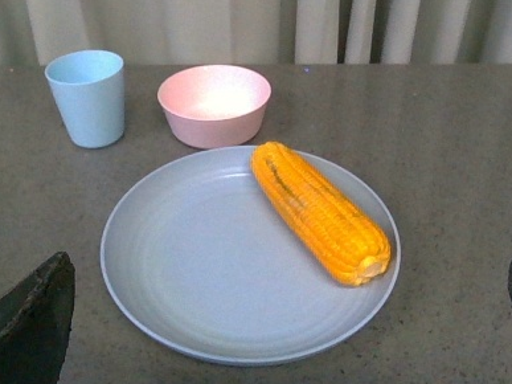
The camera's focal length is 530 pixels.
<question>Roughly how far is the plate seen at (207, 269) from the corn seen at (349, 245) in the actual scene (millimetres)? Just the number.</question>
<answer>111</answer>
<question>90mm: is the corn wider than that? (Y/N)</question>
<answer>N.</answer>
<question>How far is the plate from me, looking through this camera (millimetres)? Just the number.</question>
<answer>404</answer>
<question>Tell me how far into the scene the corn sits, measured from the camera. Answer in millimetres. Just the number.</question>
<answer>371</answer>
